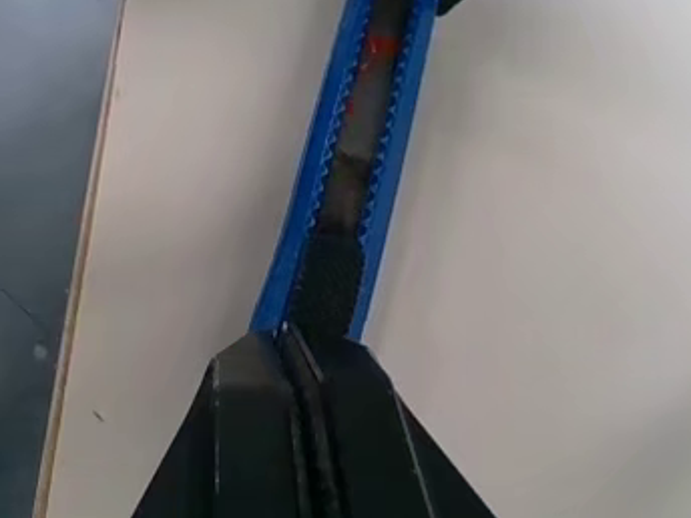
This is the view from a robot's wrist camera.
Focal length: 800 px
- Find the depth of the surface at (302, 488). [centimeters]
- Roughly 6.4cm
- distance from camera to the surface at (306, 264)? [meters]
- Roughly 0.107m
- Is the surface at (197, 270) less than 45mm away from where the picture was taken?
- No
